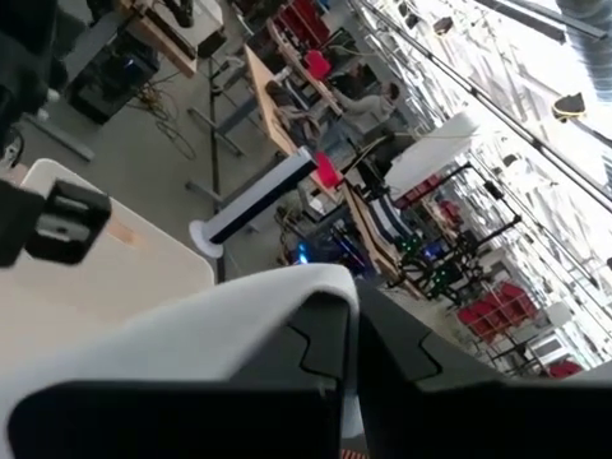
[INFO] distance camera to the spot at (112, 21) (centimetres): 174
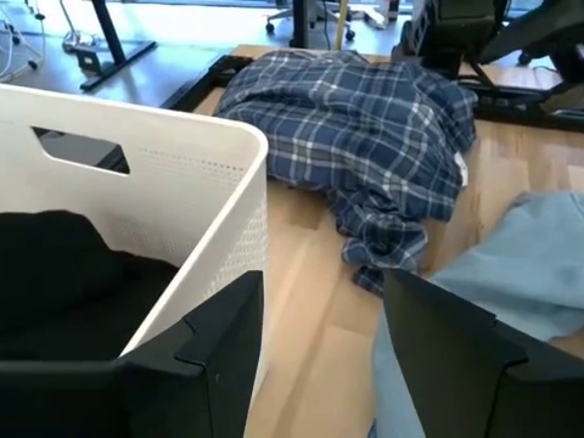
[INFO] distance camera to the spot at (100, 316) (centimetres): 22
